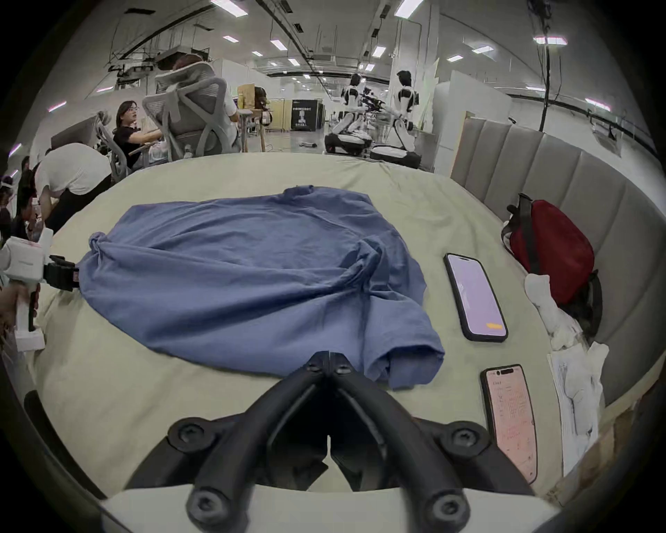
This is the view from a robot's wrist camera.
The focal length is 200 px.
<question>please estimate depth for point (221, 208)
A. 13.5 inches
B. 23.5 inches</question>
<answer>A.</answer>
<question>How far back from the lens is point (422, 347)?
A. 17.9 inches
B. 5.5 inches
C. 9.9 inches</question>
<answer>B.</answer>
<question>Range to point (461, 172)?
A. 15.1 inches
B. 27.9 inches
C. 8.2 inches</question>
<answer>B.</answer>
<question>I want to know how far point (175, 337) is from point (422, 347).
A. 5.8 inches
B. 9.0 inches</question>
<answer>B.</answer>
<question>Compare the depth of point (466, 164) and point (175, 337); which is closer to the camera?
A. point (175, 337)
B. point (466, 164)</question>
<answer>A.</answer>
